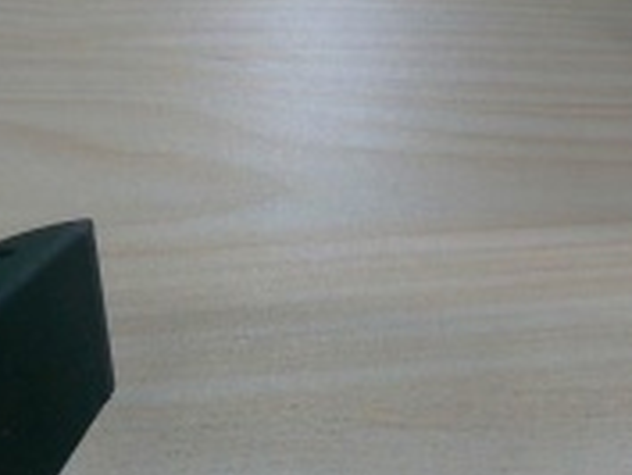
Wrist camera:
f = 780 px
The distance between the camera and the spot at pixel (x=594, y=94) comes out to 22.9 cm.
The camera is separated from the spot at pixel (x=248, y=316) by 16.6 cm.
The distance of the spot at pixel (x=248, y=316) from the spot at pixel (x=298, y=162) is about 4.9 cm.
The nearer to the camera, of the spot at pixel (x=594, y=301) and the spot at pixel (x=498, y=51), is the spot at pixel (x=594, y=301).
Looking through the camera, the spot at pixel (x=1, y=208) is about 18.3 cm away.
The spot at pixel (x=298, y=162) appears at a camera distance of 19.9 cm.
